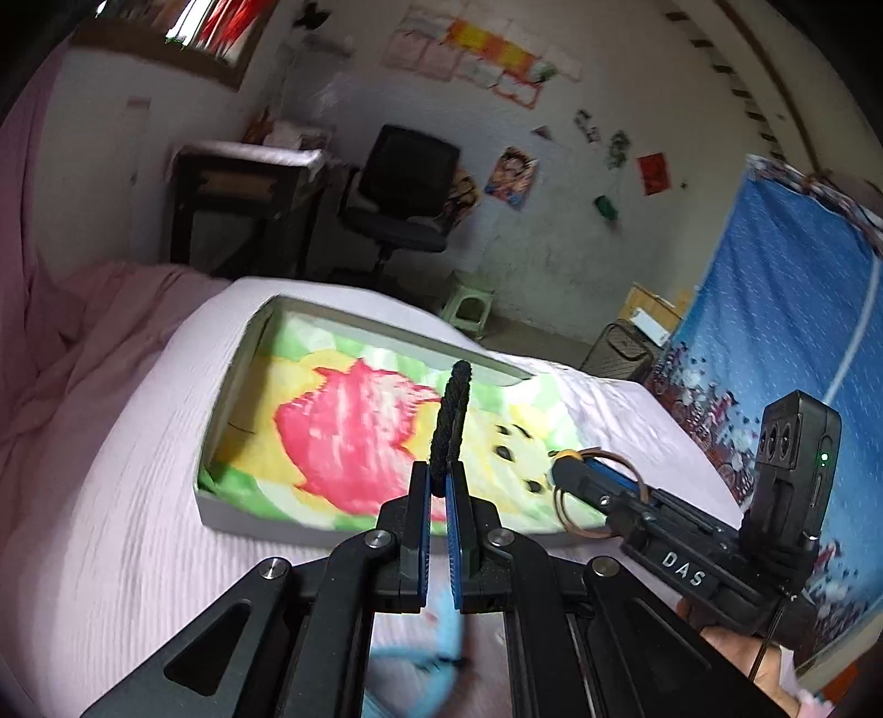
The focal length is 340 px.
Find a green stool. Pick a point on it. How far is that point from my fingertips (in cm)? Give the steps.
Where the fingertips would meet: at (434, 474), depth ≈ 13.1 cm
Green stool: at (470, 292), depth ≈ 178.0 cm
Ahead = object depth - fingertip depth = 178.0 - 13.1 = 164.9 cm
Right of the fingertips ≈ 18.9 cm
Down from the fingertips ≈ -53.1 cm
Distance = sqrt(ahead^2 + right^2 + down^2) = sqrt(164.9^2 + 18.9^2 + (-53.1)^2) = 174.3 cm
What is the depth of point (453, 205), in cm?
184.1
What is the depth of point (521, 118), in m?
1.567
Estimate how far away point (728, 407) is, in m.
0.925
